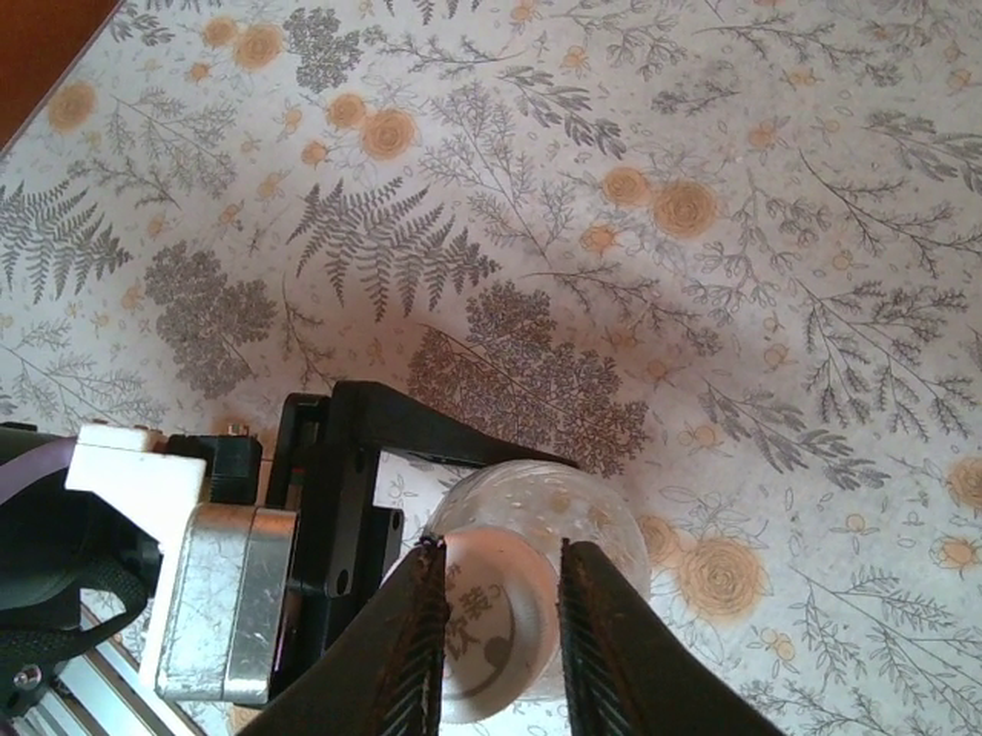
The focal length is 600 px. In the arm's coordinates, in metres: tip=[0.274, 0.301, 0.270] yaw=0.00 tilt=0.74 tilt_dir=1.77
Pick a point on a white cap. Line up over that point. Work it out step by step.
White cap: at (491, 629)
Spot straight below the gripper: (510, 571)
Gap right in the picture ≈ -0.003 m
Gap up in the picture ≈ -0.009 m
Picture right, in the arm's axes = (cos(yaw), sin(yaw)) = (cos(0.00), sin(0.00)) = (1.000, 0.000)
Picture up, in the arm's axes = (-sin(yaw), cos(yaw)) = (0.000, 1.000)
Move = gap right * picture right + gap up * picture up = -0.003 * (1.000, 0.000) + (-0.009) * (0.000, 1.000) = (-0.003, -0.009) m
New position = tip + move = (0.274, 0.301) + (-0.003, -0.009) = (0.271, 0.292) m
Distance to move = sqrt((-0.003)^2 + (-0.009)^2) = 0.009 m
Already lined up (within 0.02 m)? 0.009 < 0.02, so yes
